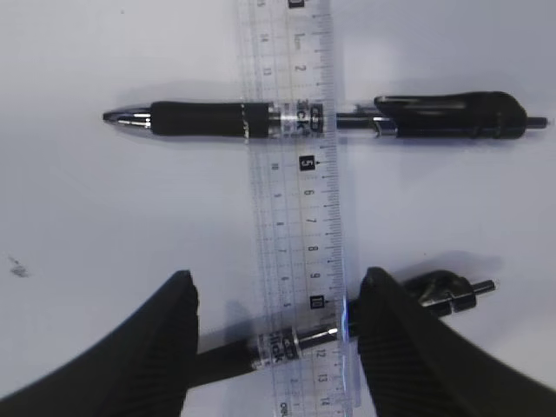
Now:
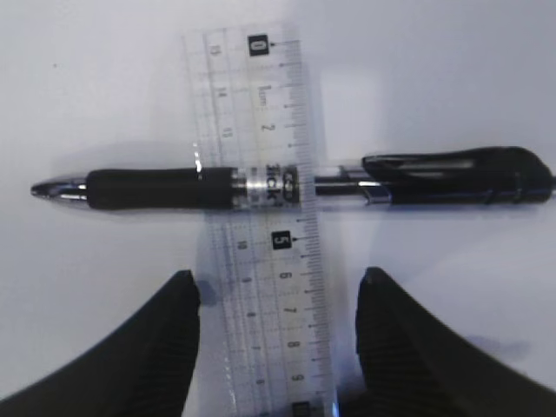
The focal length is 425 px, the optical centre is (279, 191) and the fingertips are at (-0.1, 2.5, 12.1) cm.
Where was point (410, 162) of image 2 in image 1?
[413, 102]
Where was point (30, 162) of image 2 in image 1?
[100, 94]
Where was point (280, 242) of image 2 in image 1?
[306, 165]
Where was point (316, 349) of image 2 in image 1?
[331, 253]
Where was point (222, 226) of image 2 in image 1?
[260, 150]
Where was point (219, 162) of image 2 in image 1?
[259, 96]
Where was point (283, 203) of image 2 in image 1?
[310, 133]
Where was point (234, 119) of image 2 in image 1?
[273, 60]
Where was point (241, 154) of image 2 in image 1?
[278, 90]
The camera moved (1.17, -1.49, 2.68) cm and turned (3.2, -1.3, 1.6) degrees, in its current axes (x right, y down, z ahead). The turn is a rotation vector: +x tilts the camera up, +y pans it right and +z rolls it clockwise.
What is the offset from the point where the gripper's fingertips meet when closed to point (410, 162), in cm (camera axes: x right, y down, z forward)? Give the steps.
Same point in image 1: (413, 102)
Lens distortion: small
Without the rotation = (413, 102) rotated by (-3.2, 1.3, -1.6) degrees = (420, 122)
Shift in y = 122 - 162 = -40 px
Pixels from centre = 122 - 191 = -69 px
Depth = (focal length · move down - pixels from centre · move ahead) / shift = (425 · (-1.49) - (-69) · 2.68) / (-40) = (-633.25 - (-184.92)) / (-40) = -448.33 / (-40) = 11.2 cm
Right of the camera = (x - centre x) · depth / focal length = (410 - 279) · 11.2 / 425 = 3.5 cm
Down from the camera = (y - centre y) · depth / focal length = (162 - 191) · 11.2 / 425 = -0.8 cm
Offset = (right, down, depth) - fingertips = (3.5, -0.8, 11.2) - (-0.1, 2.5, 12.1) = (3.6, -3.3, -0.9) cm
If I closed now, would that point be between the fingertips? no
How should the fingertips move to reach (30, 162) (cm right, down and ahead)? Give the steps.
Same point in image 1: (100, 94)
Lens distortion: small
Without the rotation = (100, 94) rotated by (-3.2, 1.3, -1.6) degrees = (111, 124)
Shift in x = 111 - 30 = 81 px
Pixels from centre = 111 - 279 = -168 px
Depth = (focal length · move right - pixels from centre · move ahead) / shift = (425 · 1.17 - (-168) · 2.68) / 81 = (497.25 - (-450.24)) / 81 = 947.49 / 81 = 11.7 cm
Right of the camera = (x - centre x) · depth / focal length = (30 - 279) · 11.7 / 425 = -6.9 cm
Down from the camera = (y - centre y) · depth / focal length = (162 - 191) · 11.7 / 425 = -0.8 cm
Offset = (right, down, depth) - fingertips = (-6.9, -0.8, 11.7) - (-0.1, 2.5, 12.1) = (-6.8, -3.3, -0.4) cm
If I closed now, would that point be between the fingertips? no
